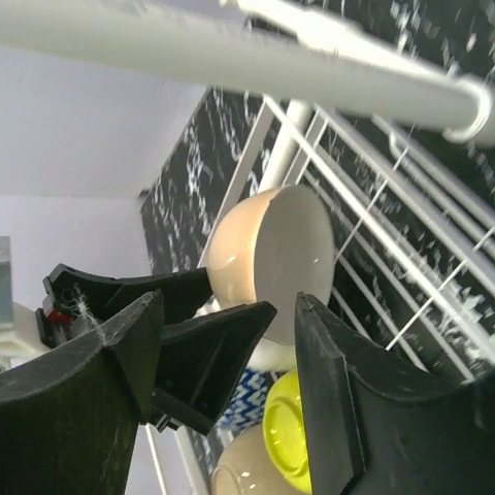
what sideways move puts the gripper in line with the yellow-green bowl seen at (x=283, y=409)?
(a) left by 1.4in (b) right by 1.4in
(b) right by 1.4in
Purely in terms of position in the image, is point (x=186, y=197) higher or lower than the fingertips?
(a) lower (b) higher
(b) higher
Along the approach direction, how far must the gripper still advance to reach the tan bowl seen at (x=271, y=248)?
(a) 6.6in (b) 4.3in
(b) 4.3in
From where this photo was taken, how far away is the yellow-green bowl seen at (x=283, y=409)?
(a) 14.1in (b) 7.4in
(a) 14.1in
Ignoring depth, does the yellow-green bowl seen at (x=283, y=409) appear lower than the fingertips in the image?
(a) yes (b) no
(a) yes
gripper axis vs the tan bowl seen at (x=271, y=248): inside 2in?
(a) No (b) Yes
(a) No
